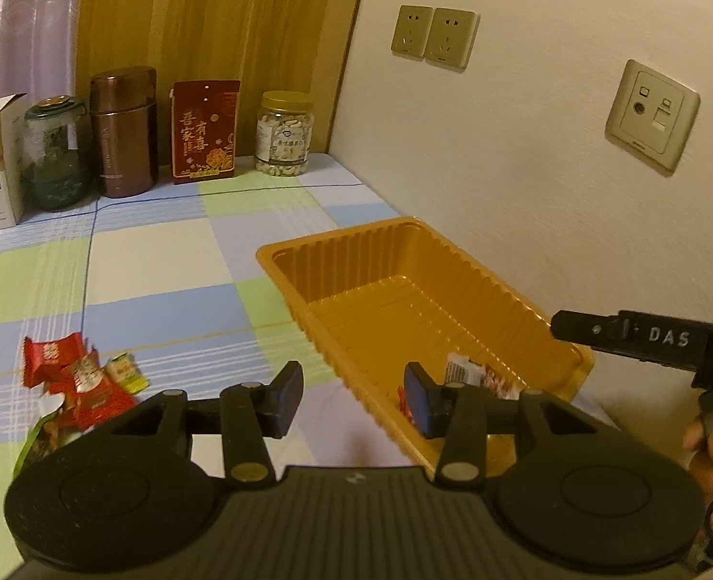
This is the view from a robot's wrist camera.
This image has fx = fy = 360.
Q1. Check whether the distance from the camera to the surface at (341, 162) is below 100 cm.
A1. Yep.

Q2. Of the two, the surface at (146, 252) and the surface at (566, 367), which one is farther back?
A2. The surface at (146, 252).

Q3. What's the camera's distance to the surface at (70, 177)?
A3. 38.9 cm.

